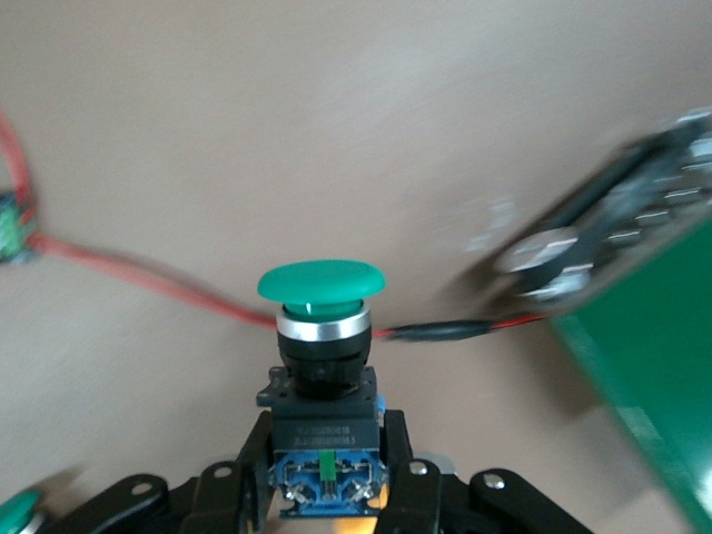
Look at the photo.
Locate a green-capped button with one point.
[319, 334]
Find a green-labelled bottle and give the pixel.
Green-labelled bottle not visible
